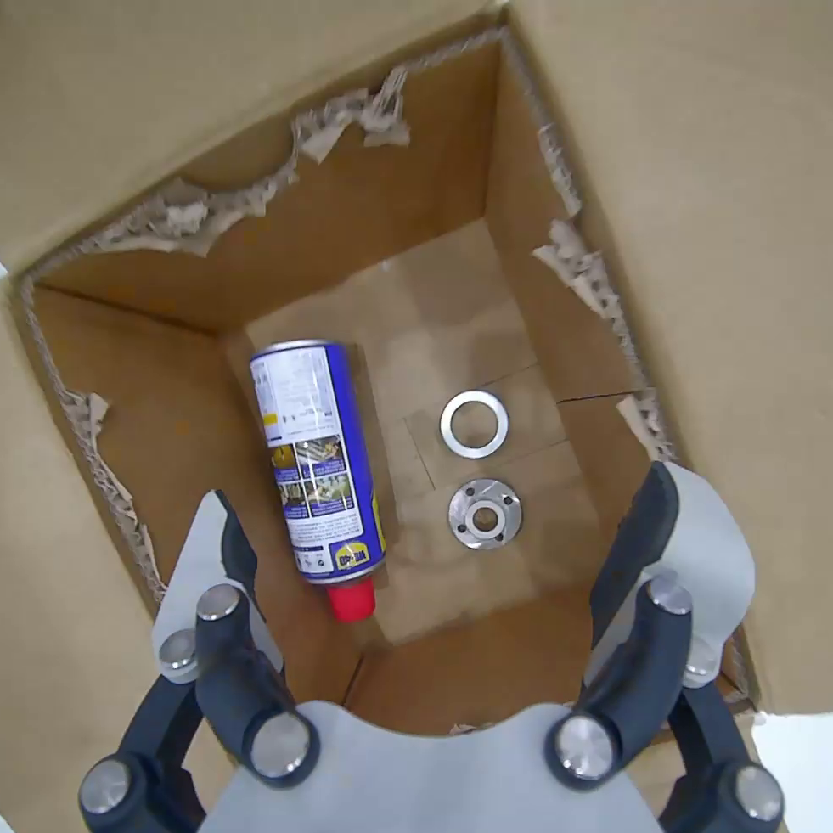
Input: How much is the width of the blue spray can at (315,459) in mm? Answer in JSON.
Output: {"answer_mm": 60}
Input: In the real world, how long is the blue spray can at (315,459) in mm? Answer in JSON.
Output: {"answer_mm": 194}
Input: The holed metal flange at (486,514) width in mm? Answer in JSON.
Output: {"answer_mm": 57}
Input: The blue spray can at (315,459) is how far from the holed metal flange at (486,514) in mm? Answer in JSON.
Output: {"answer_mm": 135}
Input: Depth reading at the blue spray can at (315,459) in mm? Answer in JSON.
Output: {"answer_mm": 261}
Input: In this image, which is closer: the holed metal flange at (486,514) or the open box at (765,296)? Answer in JSON.
Output: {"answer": "open box"}
